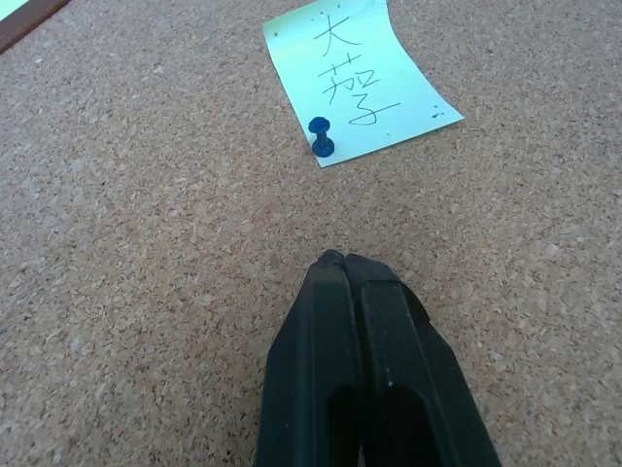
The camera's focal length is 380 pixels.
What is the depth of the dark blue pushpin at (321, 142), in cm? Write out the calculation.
True size ≈ 1.4 cm
Edges: (317, 116), (324, 157)
Apparent size = √((324 − 317)² + (157 − 116)²) = 42 px
Distance = focal length × true size ÷ apparent size = 380 × 1.4 ÷ 42 = 12.7 cm
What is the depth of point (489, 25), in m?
0.161
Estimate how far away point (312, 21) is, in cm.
17.0
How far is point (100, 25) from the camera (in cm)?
18.5
